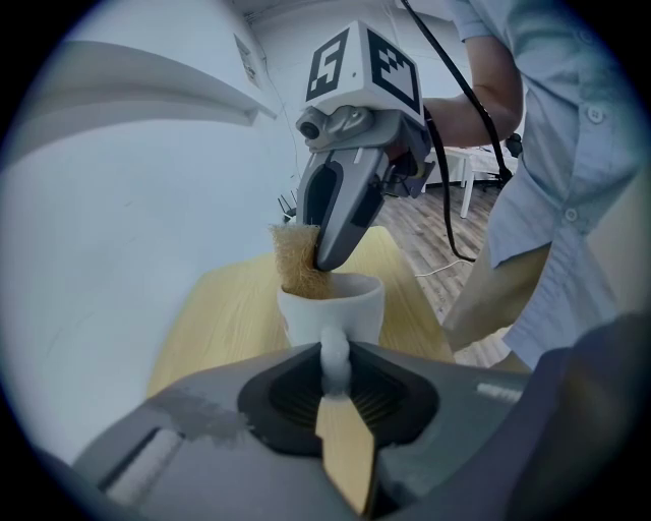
Operator: The cup seen at (331, 305) is how far from the camera, in inches?
Robot: 4.5 inches
Operator: Point (336, 316) is how far from the camera, in inches?
Robot: 4.5 inches
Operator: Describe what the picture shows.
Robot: A handheld gripper with black-and-white square markers holds a tan bristled brush at a white cup over a wooden table, while another gripper in the foreground grips the cup's handle and a person in a light blue shirt stands to the right.
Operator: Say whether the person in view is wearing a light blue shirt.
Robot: Yes, a light blue shirt.
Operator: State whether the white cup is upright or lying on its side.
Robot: Upright
Operator: Give the depth of point (373, 207) relative to the camera. In inches, please.
Robot: 4.2 inches
